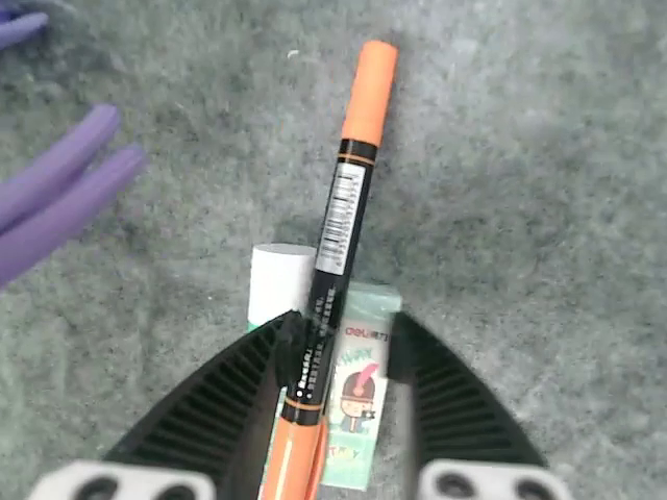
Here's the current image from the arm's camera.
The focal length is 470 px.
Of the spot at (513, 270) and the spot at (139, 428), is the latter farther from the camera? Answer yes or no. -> no
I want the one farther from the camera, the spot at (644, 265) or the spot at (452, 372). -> spot at (644, 265)
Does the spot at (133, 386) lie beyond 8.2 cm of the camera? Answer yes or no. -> yes
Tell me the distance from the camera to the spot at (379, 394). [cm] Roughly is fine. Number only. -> 13
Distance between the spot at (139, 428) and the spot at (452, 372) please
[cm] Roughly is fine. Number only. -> 6
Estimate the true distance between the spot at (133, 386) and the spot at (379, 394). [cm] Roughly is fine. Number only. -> 9
